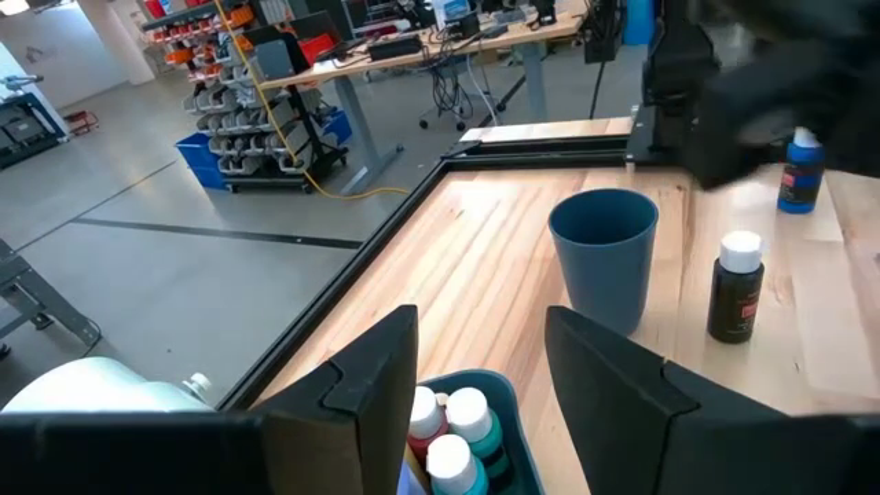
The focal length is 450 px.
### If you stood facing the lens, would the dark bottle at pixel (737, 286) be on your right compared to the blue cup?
no

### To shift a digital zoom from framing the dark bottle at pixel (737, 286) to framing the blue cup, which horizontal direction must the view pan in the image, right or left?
left

